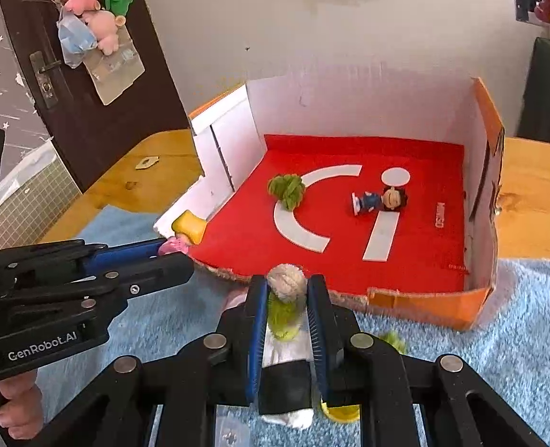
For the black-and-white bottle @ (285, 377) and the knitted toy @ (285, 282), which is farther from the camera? the black-and-white bottle
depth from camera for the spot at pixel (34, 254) about 14.3 centimetres
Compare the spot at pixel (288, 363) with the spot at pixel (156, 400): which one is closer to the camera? the spot at pixel (156, 400)
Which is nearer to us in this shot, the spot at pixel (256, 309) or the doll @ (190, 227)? the spot at pixel (256, 309)
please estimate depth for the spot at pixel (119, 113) about 123.3 centimetres
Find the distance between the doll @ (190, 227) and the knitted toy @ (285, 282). about 9.1 centimetres
